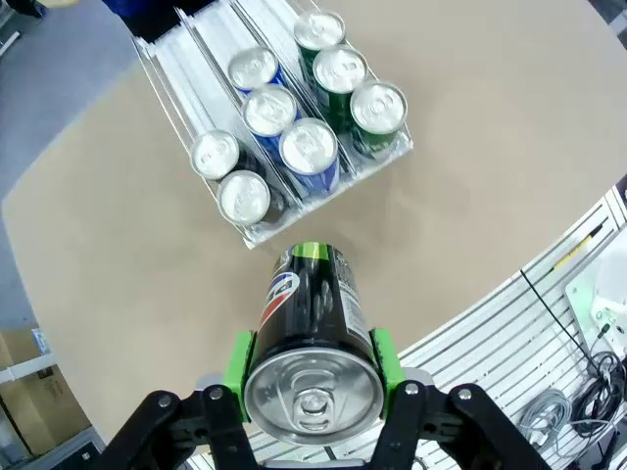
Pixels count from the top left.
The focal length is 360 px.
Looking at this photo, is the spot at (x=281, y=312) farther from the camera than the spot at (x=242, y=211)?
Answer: no
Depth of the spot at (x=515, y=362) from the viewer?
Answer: ~54.2 cm
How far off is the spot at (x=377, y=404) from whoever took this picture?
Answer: ~11.1 cm
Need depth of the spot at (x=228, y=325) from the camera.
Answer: ~45.5 cm
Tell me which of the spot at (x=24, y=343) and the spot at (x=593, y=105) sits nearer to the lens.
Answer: the spot at (x=593, y=105)
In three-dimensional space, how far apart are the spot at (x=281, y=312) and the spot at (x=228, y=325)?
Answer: ~34.7 cm
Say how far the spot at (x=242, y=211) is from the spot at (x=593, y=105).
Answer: ~55.4 cm
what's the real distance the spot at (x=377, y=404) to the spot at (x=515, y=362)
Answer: ~57.8 cm
